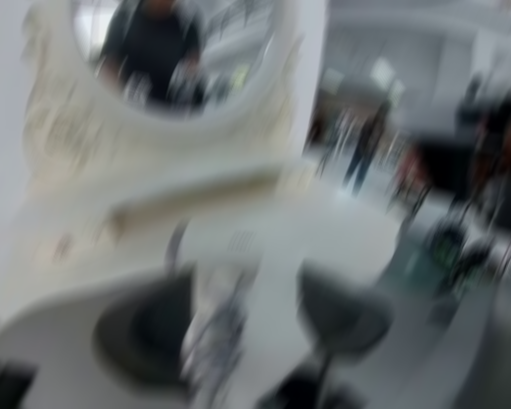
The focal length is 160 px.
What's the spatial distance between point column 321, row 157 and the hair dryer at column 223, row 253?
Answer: approximately 43.6 cm
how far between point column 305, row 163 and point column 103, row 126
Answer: approximately 46.6 cm
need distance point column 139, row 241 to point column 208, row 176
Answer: approximately 17.5 cm
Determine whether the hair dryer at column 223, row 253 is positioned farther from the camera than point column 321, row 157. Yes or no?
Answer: no
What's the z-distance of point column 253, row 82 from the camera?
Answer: approximately 34.8 cm
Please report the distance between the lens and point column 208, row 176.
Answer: approximately 29.4 cm
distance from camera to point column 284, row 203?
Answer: approximately 41.2 cm
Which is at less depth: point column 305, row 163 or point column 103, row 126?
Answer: point column 103, row 126
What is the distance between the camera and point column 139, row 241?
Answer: approximately 25.6 cm
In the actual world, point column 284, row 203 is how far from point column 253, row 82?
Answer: approximately 31.6 cm
